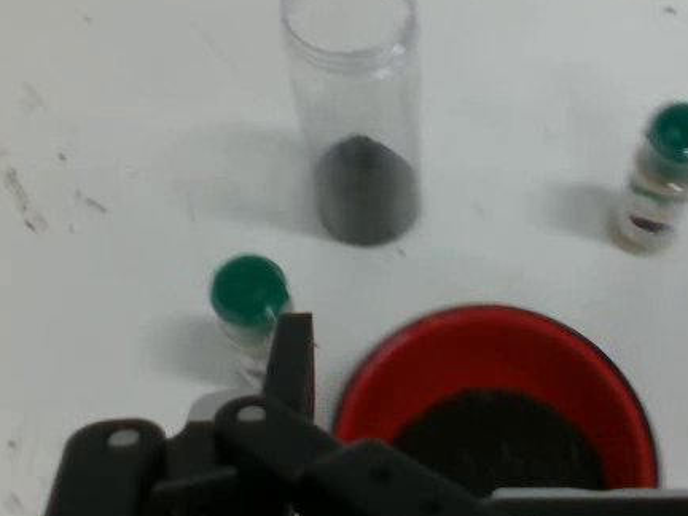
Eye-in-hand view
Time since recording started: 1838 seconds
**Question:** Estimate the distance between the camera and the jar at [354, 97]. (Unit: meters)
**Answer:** About 0.44 m.

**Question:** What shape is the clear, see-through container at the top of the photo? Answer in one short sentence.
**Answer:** It is a cylinder.

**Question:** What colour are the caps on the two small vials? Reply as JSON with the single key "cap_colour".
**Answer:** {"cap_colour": "green"}

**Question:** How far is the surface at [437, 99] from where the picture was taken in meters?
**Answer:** About 0.62 m.

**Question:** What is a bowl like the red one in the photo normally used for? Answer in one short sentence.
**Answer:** It is normally used for holding food or other loose contents.

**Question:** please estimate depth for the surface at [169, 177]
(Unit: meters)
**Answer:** About 0.61 m.

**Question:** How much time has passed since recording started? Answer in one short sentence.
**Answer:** 1838 seconds have passed since recording started.

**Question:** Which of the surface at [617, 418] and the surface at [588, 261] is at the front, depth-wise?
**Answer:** The surface at [617, 418].

